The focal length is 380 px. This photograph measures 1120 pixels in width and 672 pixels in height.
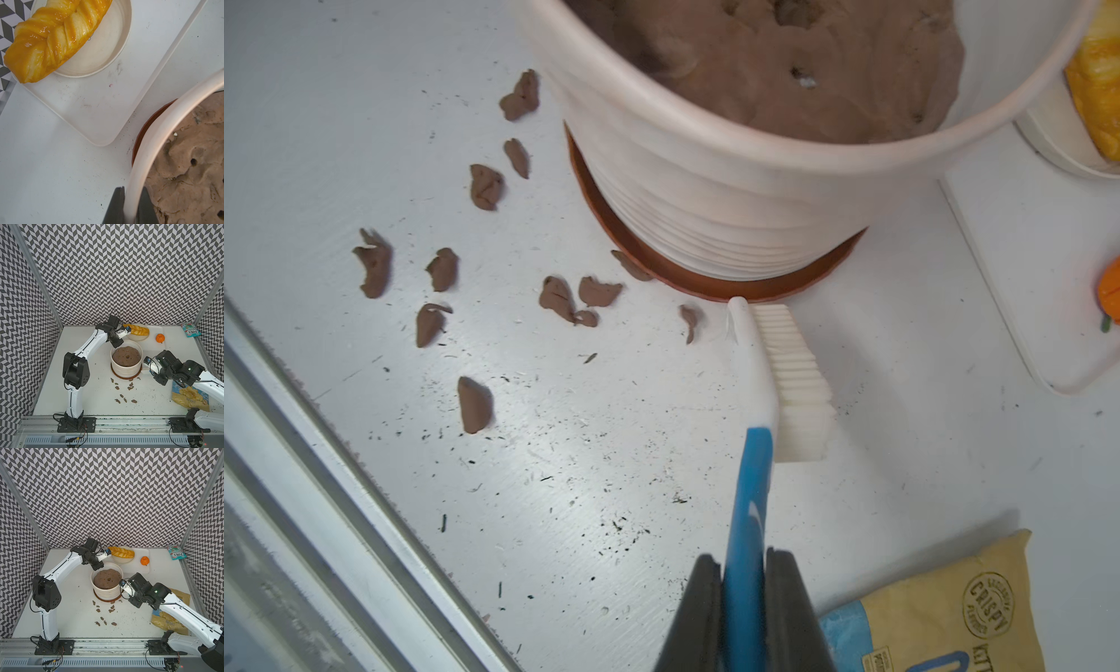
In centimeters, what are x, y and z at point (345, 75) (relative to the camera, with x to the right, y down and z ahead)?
(-19.7, -14.7, 25.6)

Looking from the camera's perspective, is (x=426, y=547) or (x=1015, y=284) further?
(x=1015, y=284)

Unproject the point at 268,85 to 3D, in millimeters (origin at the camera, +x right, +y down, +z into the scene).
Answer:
(-235, -137, 253)

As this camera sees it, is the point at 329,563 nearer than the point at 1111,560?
Yes

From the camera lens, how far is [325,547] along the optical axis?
0.244 metres

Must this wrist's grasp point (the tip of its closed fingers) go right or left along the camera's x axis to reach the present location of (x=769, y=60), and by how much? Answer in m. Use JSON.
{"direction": "right", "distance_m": 0.020}

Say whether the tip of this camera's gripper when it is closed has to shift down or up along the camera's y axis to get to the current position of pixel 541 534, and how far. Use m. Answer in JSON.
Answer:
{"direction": "down", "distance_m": 0.068}

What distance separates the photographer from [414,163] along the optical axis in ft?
0.843

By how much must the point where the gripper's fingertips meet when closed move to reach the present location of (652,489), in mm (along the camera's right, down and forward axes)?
(-27, 45, 166)

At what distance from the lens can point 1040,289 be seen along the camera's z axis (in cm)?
28.6

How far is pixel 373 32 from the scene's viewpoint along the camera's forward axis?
25.8 cm

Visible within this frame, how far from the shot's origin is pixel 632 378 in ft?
0.852

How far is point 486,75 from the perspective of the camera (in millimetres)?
262

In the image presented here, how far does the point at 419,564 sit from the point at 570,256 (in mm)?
202

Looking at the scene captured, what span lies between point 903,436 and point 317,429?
389mm

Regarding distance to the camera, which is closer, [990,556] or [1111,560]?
[990,556]

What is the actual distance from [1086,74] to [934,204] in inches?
5.65

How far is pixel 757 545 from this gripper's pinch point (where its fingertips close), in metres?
0.018

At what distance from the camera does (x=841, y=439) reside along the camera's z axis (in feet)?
0.881

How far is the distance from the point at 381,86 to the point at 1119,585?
0.668 meters

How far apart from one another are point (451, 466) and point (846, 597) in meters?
0.286

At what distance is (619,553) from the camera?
0.253 meters

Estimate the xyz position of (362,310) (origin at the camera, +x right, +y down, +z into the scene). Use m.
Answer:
(-0.186, -0.014, 0.251)

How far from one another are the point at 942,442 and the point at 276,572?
0.445m

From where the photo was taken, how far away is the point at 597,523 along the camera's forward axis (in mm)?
254
